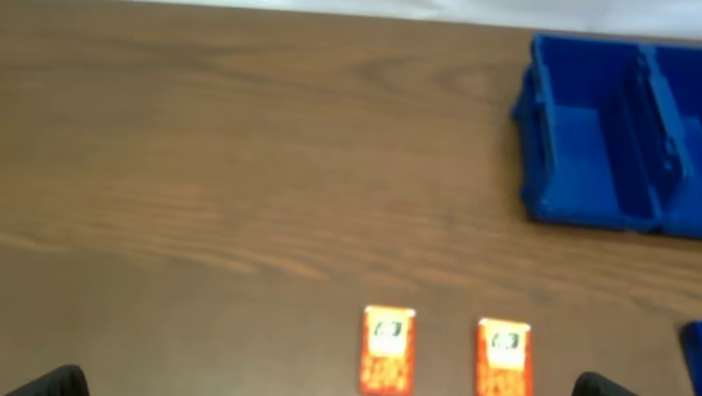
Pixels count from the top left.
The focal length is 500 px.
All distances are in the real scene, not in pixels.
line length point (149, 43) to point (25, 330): 13.8 inches.
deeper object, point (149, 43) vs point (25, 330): Point (149, 43).
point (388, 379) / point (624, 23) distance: 19.1 inches.
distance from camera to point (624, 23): 22.8 inches.
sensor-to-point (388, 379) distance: 13.7 inches.
